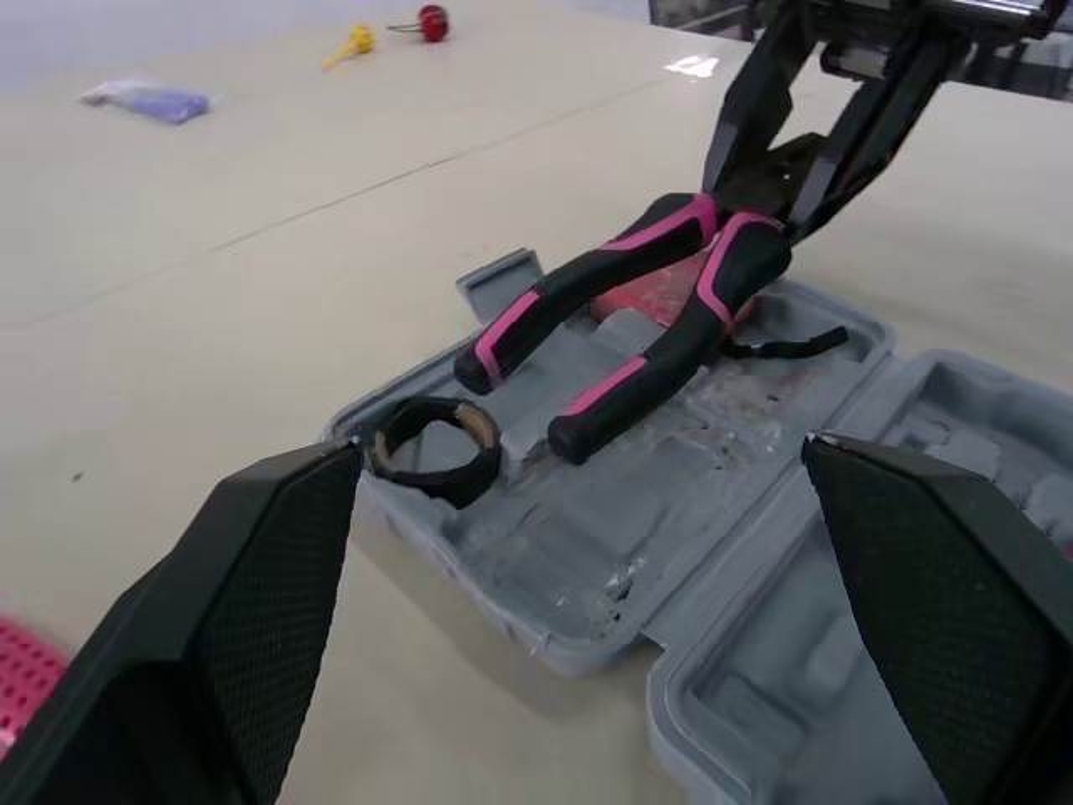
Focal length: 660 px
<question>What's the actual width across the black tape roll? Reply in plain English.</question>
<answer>4.4 cm or so.</answer>
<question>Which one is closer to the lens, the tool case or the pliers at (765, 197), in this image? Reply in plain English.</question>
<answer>Looks like the tool case.</answer>
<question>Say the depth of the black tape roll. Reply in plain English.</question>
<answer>I'd say 20.6 cm.</answer>
